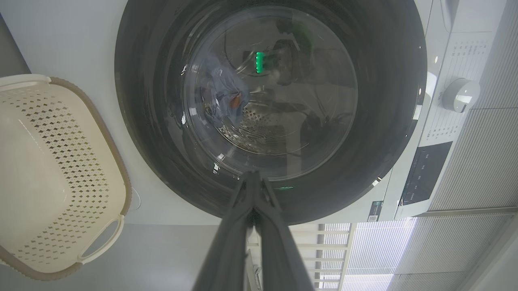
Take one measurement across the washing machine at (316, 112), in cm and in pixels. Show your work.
True size ≈ 58.7 cm
Endpoints: (121, 112), (467, 112)
Apparent size = 467 - 121 = 346 px
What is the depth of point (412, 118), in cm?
31.1
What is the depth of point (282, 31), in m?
0.317
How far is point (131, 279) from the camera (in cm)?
59.7
